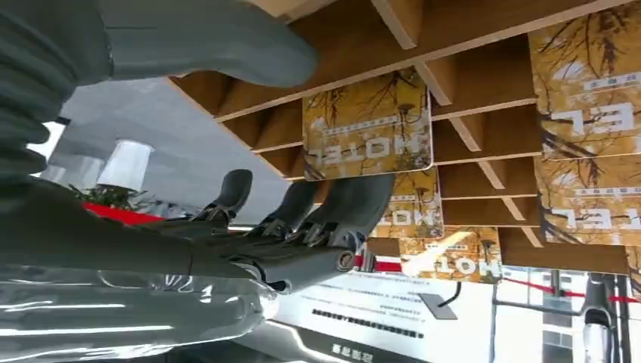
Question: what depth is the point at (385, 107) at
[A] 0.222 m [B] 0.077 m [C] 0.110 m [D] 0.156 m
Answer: C

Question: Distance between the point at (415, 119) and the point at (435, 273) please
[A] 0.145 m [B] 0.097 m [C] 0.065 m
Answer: B

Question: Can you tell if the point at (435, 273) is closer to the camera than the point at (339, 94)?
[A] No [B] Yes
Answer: A

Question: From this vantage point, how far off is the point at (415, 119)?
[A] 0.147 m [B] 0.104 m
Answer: B

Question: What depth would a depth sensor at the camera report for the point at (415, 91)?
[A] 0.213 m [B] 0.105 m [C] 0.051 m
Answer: B

